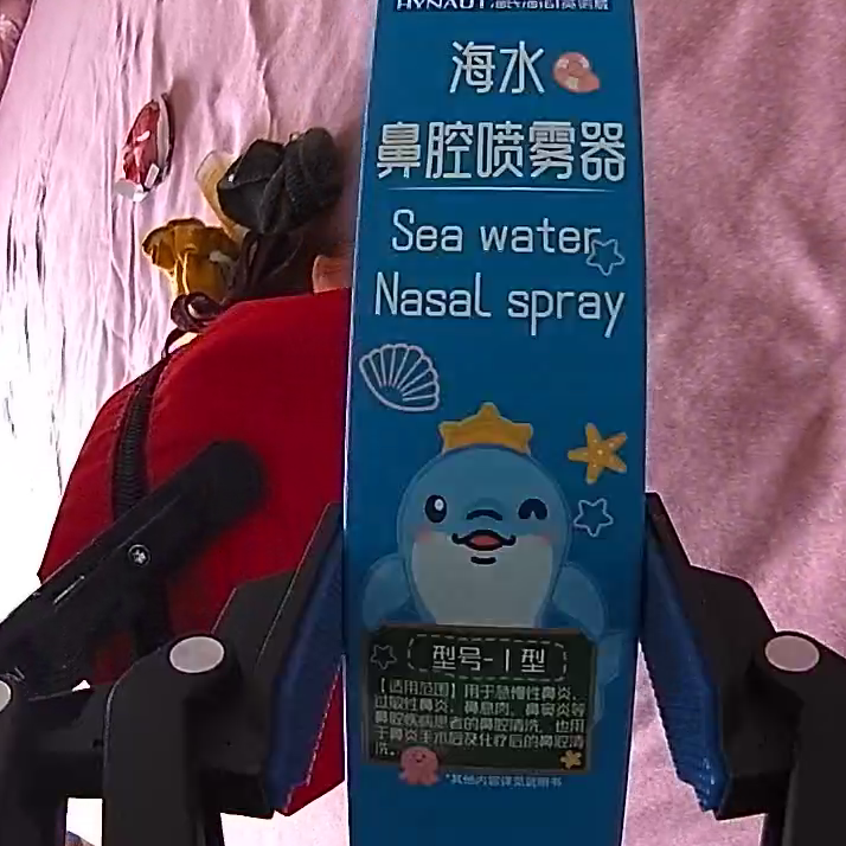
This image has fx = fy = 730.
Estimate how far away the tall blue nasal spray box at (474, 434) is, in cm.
10.9
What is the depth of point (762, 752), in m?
0.066
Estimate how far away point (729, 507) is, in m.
0.249
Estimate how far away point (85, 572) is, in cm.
13.3
